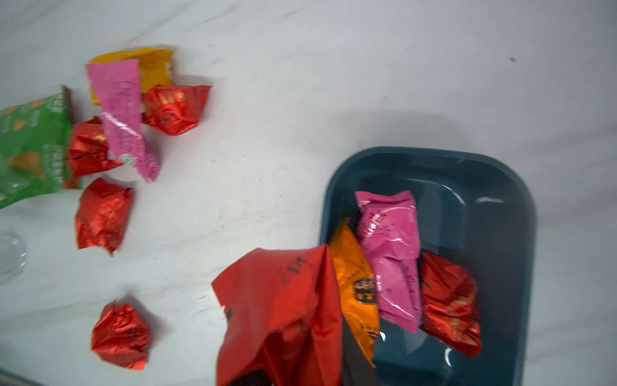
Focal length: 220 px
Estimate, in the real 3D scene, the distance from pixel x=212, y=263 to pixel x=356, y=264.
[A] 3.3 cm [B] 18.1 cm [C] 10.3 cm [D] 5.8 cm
[B]
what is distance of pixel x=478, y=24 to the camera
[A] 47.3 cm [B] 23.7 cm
[B]
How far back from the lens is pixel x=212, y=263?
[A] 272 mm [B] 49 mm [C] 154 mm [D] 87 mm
[A]
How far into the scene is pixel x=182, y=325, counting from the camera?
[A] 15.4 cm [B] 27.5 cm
[B]
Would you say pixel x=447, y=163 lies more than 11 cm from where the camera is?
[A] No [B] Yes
[B]
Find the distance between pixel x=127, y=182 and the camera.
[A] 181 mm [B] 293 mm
[B]
